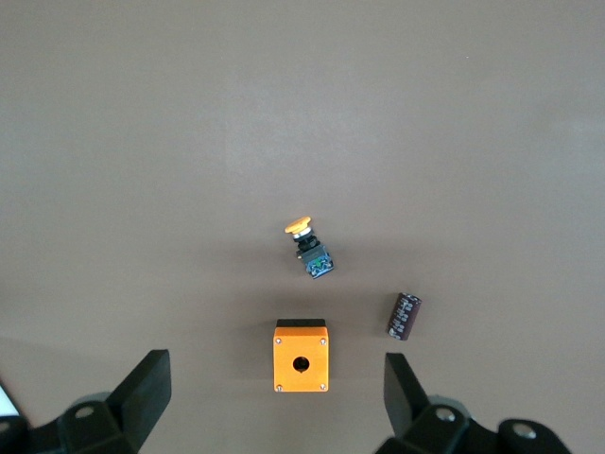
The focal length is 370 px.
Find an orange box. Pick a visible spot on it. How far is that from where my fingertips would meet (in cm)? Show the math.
Where the fingertips would meet: pixel (280, 361), depth ≈ 16.4 cm
Orange box: pixel (301, 340), depth ≈ 47.9 cm
Forward = object depth - fingertip depth = 47.9 - 16.4 = 31.5 cm
Right of the fingertips ≈ 0.6 cm
Down from the fingertips ≈ 8.8 cm
Straight-line distance = √(forward² + right² + down²) = √(31.5² + 0.6² + 8.8²) = 32.7 cm
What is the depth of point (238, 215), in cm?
51.8
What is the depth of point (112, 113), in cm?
49.9
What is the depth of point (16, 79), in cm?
49.3
